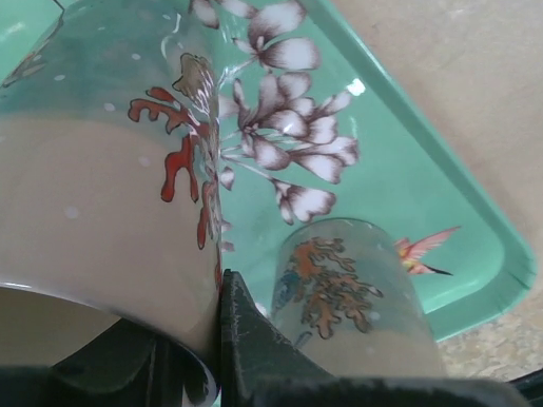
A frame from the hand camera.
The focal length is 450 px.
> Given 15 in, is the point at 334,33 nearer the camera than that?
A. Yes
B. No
A.
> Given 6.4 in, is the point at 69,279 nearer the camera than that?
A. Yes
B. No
A.
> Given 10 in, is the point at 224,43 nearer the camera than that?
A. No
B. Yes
B.
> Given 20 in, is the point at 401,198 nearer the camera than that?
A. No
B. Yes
B.
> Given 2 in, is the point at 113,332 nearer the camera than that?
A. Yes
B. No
B.
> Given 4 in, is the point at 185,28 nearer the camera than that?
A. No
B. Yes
A.
